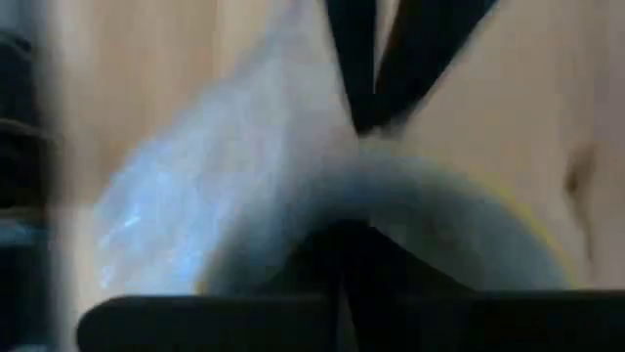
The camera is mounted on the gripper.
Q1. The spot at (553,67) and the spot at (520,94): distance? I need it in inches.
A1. 0.8

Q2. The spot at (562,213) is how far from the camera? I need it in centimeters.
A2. 17.2

